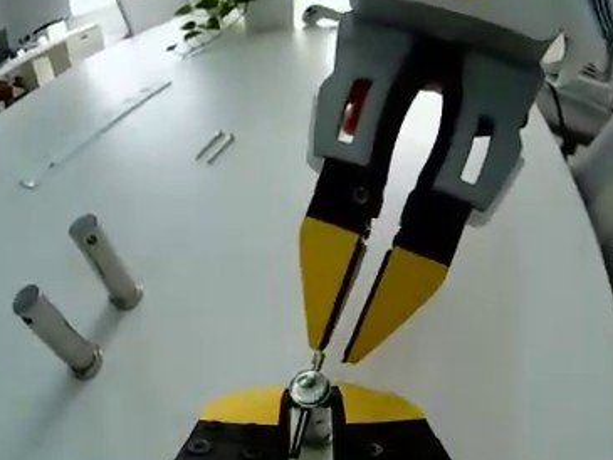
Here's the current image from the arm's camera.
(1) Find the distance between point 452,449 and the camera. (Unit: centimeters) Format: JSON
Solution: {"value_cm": 13.5}
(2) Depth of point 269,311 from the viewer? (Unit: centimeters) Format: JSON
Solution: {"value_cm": 20.2}
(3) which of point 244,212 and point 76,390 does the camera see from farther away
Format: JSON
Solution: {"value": "point 244,212"}
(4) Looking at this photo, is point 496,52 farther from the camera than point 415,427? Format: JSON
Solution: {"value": true}
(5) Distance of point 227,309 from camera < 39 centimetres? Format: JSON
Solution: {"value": true}
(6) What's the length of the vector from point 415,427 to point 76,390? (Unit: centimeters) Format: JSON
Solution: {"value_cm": 18.9}
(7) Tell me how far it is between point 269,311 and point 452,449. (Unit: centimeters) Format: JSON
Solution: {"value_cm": 12.6}
